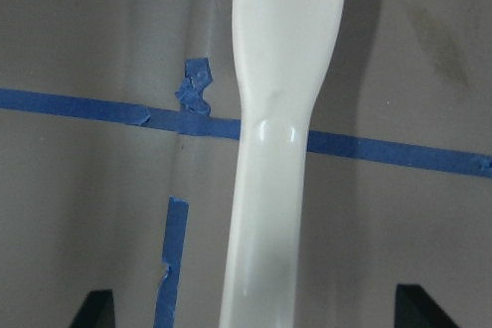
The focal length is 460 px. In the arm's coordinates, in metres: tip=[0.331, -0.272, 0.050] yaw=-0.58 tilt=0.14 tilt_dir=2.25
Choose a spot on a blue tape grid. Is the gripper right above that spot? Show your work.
Blue tape grid: pixel (178, 121)
Going straight down, the gripper lands at: (250, 297)
Gap right in the picture ≈ -0.036 m
Gap up in the picture ≈ 0.059 m
Picture right, in the arm's axes = (cos(yaw), sin(yaw)) = (cos(-0.58), sin(-0.58)) = (0.836, -0.548)
Picture up, in the arm's axes = (-sin(yaw), cos(yaw)) = (0.548, 0.836)
Move = gap right × picture right + gap up × picture up = -0.036 × (0.836, -0.548) + 0.059 × (0.548, 0.836) = (0.002, 0.069) m
New position = tip + move = (0.331, -0.272) + (0.002, 0.069) = (0.333, -0.203) m
Distance to move = √(0.002² + 0.069²) = 0.069 m
Lined up (within 0.02 m)? 0.069 ≥ 0.02, so no
